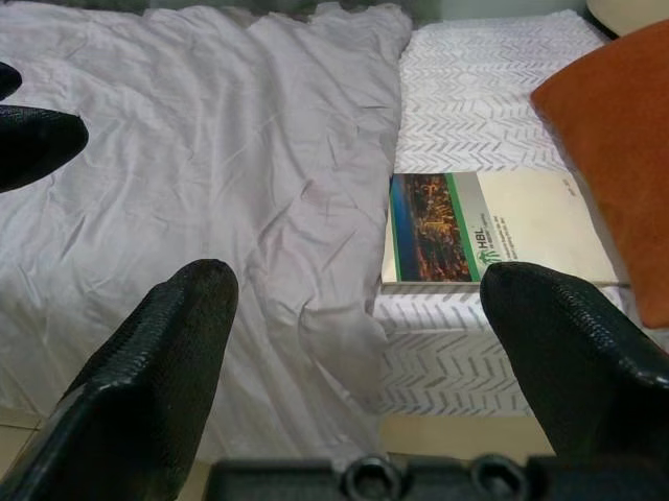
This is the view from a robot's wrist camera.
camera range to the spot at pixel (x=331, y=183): 551 mm
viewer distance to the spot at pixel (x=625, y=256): 434 mm
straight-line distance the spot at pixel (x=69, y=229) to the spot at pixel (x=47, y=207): 70 mm
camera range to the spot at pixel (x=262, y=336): 428 mm
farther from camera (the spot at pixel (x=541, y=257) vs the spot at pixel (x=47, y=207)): the spot at pixel (x=47, y=207)
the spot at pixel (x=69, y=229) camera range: 523 mm
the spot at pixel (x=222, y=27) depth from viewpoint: 1039 mm
